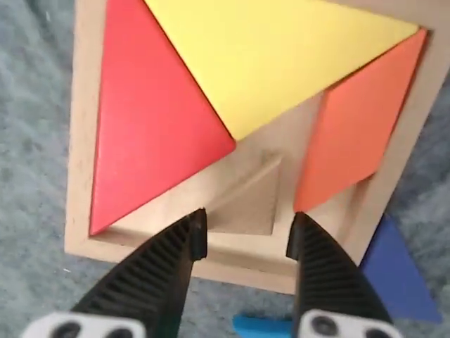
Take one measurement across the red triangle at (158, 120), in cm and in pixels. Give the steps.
Physical span ≈ 4.4 cm
Endpoints: (98, 116), (223, 125)
Span in pixels = √((223 - 98)² + (125 - 116)²) = 125 px
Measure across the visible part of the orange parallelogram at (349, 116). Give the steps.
Physical span ≈ 2.7 cm
Endpoints: (321, 105), (391, 132)
Span in pixels = √((391 - 321)² + (132 - 105)²) = 75 px
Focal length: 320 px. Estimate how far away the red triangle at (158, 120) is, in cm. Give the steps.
Distance = focal length × physical span / span in pixels = 320 × 4.4 / 125 = 11.3 cm
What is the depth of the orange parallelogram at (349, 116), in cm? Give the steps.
Distance = focal length × physical span / span in pixels = 320 × 2.7 / 75 = 11.5 cm
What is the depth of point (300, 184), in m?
0.124
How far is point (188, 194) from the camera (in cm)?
13.0
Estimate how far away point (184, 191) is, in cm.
12.9
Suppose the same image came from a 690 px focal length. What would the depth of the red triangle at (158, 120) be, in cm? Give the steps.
Distance = focal length × physical span / span in pixels = 690 × 4.4 / 125 = 24.3 cm
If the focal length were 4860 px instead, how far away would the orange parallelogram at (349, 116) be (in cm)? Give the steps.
Distance = focal length × physical span / span in pixels = 4860 × 2.7 / 75 = 175.0 cm
